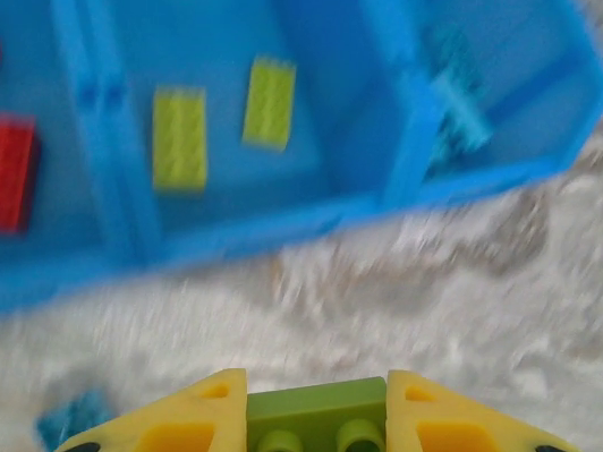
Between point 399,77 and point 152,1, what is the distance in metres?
0.205

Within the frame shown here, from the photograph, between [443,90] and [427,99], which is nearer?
[427,99]

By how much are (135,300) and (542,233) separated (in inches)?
12.92

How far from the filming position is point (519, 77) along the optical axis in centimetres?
33.6

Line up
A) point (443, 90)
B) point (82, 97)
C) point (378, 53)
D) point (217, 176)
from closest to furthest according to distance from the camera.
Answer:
point (82, 97) < point (378, 53) < point (217, 176) < point (443, 90)

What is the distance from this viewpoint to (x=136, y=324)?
26.8cm

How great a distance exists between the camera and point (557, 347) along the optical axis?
0.349 m

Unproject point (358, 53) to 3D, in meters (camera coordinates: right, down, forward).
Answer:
(0.033, -0.100, 0.259)

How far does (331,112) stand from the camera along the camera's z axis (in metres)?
0.306

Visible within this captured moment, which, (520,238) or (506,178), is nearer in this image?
(506,178)

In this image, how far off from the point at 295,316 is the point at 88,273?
133 millimetres

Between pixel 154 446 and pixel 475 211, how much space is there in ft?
1.128

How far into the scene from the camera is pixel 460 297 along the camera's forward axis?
1.104ft

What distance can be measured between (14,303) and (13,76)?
0.505 feet

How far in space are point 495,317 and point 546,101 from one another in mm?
166

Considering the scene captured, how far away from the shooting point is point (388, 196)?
26.6 cm

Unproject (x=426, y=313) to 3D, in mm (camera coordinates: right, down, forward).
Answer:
(92, 64, 325)

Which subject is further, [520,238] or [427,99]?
[520,238]

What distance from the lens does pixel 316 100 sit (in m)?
0.322

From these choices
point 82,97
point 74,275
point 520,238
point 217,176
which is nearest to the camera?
point 82,97

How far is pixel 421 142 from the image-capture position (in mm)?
242

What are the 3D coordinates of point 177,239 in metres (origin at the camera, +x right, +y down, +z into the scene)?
(-0.064, 0.007, 0.232)

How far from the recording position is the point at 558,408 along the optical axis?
33.3 cm
